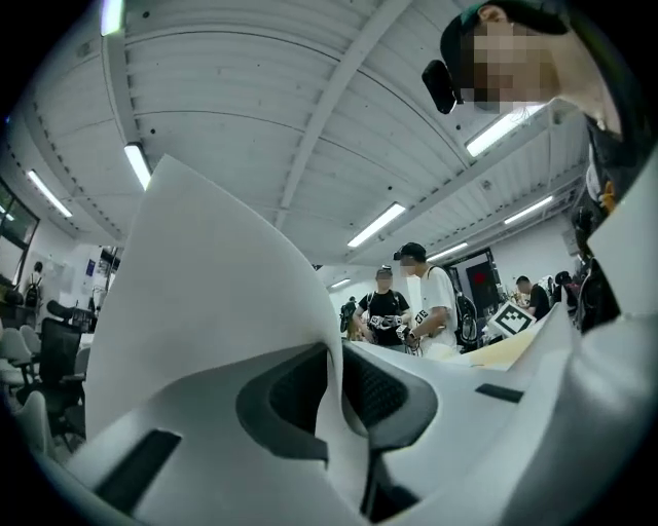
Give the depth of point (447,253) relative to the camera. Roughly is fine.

3.5 m

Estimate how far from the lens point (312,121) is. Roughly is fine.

1.1 m

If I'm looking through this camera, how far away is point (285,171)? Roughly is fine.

1.7 m

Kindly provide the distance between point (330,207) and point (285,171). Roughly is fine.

0.9 m

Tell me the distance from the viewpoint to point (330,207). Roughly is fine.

2.4 m

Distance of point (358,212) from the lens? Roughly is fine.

2.6 m

